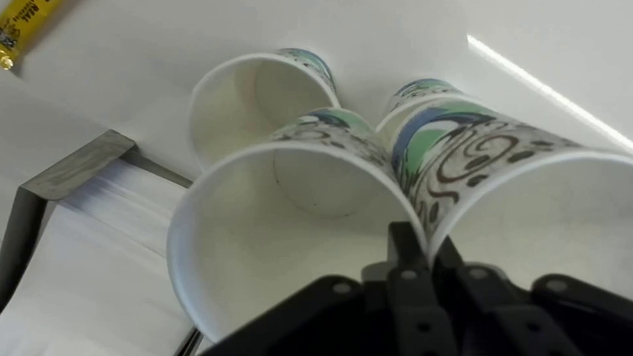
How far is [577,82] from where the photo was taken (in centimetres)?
33.6

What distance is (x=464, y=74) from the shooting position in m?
0.343

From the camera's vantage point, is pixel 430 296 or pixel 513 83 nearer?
pixel 430 296

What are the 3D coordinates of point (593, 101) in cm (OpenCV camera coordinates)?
(19.9, -5.5, 34.1)

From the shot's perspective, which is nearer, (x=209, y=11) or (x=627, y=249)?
(x=627, y=249)

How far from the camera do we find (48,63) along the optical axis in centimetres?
37.8

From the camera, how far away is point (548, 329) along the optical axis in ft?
0.310

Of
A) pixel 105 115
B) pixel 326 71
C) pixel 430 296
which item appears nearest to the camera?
pixel 430 296

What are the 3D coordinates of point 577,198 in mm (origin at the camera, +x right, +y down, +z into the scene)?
(104, 8, 189)

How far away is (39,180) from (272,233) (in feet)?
0.562

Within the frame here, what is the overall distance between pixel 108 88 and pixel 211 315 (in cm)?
26.2

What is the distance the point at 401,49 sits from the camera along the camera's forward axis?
1.121 feet

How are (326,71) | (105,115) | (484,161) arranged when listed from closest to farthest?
(484,161)
(326,71)
(105,115)

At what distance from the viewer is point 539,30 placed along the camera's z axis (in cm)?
32.5

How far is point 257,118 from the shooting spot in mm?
367

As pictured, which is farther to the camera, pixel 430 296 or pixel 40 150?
pixel 40 150

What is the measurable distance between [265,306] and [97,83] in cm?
26.4

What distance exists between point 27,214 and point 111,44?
0.451ft

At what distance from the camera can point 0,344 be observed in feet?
1.162

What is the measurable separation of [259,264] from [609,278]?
14.4cm

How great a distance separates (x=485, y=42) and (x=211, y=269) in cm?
24.9

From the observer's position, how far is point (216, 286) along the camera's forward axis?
0.193m

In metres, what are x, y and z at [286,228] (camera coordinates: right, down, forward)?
(-0.015, 0.026, 0.247)
